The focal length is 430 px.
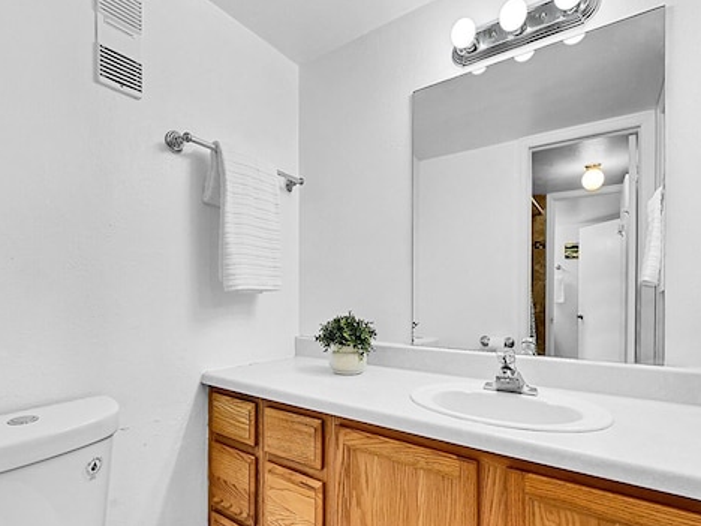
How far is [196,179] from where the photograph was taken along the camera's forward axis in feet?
4.94

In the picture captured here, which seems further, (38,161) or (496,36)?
(496,36)

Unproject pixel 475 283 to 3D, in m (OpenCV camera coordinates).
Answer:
(0.43, 0.08, 1.53)

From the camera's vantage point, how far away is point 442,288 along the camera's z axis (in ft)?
5.23

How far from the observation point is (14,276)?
101 centimetres

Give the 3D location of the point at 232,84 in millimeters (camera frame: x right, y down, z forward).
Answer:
(-459, -682, 1679)

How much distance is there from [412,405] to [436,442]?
14cm

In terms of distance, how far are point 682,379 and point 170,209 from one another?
155cm

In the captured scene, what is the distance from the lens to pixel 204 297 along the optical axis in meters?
1.50

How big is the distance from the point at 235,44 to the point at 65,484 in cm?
159

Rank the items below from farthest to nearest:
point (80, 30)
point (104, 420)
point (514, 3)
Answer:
point (514, 3), point (80, 30), point (104, 420)

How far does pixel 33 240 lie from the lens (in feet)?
3.45

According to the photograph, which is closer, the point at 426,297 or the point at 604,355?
the point at 604,355

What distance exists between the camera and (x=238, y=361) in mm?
1610

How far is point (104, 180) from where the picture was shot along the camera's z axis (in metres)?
1.22

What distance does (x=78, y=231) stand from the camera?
1.15 metres

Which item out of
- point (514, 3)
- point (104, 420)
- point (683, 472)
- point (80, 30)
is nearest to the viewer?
point (683, 472)

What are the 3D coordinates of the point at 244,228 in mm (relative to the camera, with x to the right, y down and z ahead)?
(-374, -117, 1491)

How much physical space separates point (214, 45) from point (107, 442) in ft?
4.59

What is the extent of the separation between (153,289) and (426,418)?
3.03 feet

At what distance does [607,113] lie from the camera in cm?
135

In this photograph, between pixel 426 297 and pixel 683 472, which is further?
pixel 426 297

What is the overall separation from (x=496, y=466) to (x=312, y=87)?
66.7 inches
